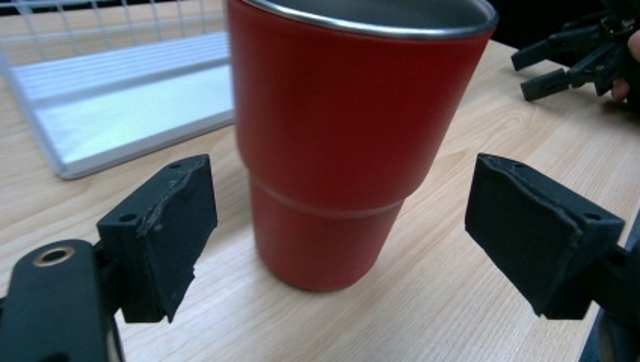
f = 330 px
**Question:** In the actual world, the spot at [12, 239] is how far from the spot at [38, 195]?
**Answer:** 33 mm

**Question:** The spot at [240, 320] or the spot at [556, 44], which one's closer?
**Answer:** the spot at [240, 320]

**Question:** How far back from the lens is the spot at [12, 239]?
**Answer:** 172 mm

**Question:** From the viewpoint of this shot, is the spot at [38, 195] under 370 mm away? Return a boolean.
**Answer:** true

**Question:** What depth would a depth sensor at the camera report for the spot at [430, 73]?
**Answer:** 88 mm

**Question:** Could you check if the spot at [302, 284] is closer to the camera than 100 mm? Return a boolean.
**Answer:** false

**Question:** In this picture, how far from the camera is the spot at [175, 74]?
**Answer:** 296 mm

